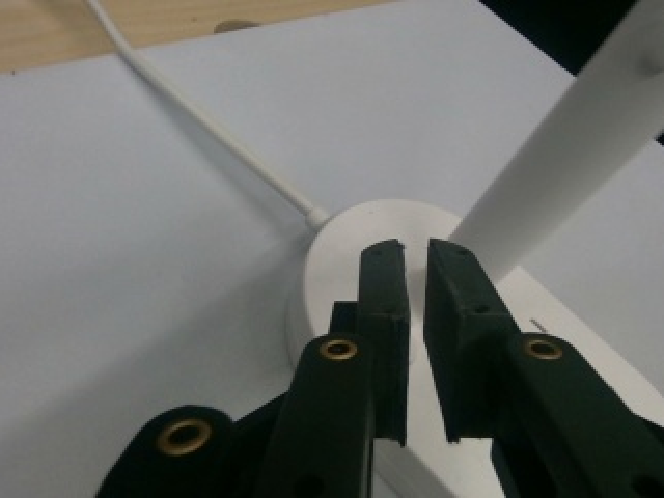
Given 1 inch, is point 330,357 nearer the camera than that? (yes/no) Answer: no
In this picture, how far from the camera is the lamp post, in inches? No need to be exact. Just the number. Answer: 4
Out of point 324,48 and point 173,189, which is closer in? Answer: point 173,189
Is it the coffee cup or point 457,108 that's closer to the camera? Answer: no coffee cup in this image
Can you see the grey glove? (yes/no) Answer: no
